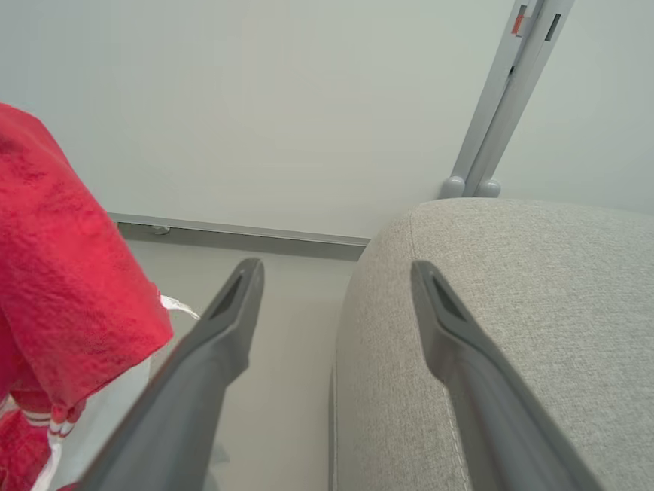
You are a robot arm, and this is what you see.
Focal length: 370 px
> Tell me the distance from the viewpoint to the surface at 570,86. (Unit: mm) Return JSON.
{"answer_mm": 565}
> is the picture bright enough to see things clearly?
yes, it's evenly lit and bright, though the gripper fingers look a bit soft.
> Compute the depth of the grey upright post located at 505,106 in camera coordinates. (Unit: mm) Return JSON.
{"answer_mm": 588}
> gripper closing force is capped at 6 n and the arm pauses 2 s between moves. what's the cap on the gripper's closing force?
the closing force is capped at 6 n.
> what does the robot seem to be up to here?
possibly handling some fabric
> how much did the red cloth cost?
the photo can't show that, so i can't tell what it cost.
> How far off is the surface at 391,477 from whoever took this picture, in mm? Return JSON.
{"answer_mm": 227}
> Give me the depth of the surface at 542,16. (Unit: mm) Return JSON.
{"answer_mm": 509}
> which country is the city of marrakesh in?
morocco
